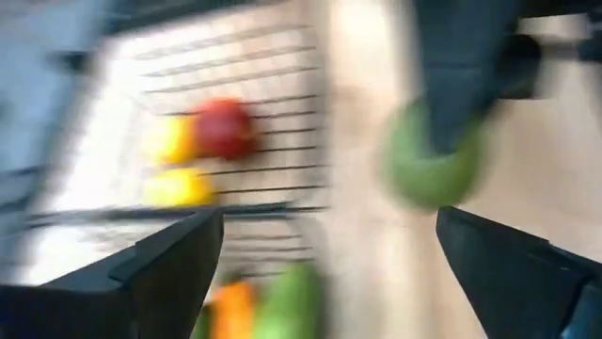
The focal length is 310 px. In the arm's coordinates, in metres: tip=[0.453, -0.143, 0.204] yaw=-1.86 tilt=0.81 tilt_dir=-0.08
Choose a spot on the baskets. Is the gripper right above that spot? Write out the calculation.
Baskets: pixel (235, 141)
Where the gripper would land: (363, 282)
Gap right in the picture ~ -0.124 m
Gap up in the picture ~ 0.148 m
Picture right, in the arm's axes = (cos(yaw), sin(yaw)) = (cos(-1.86), sin(-1.86)) = (-0.285, -0.958)
Picture up, in the arm's axes = (-sin(yaw), cos(yaw)) = (0.958, -0.285)
Move = gap right * picture right + gap up * picture up = -0.124 * (-0.285, -0.958) + 0.148 * (0.958, -0.285) = (0.177, 0.077) m
Target = tip + move = (0.453, -0.143) + (0.177, 0.077) = (0.630, -0.066) m
Length of the move = sqrt(0.177**2 + 0.077**2) = 0.193 m
Lined up (within 0.02 m)? 0.193 >= 0.02, so no
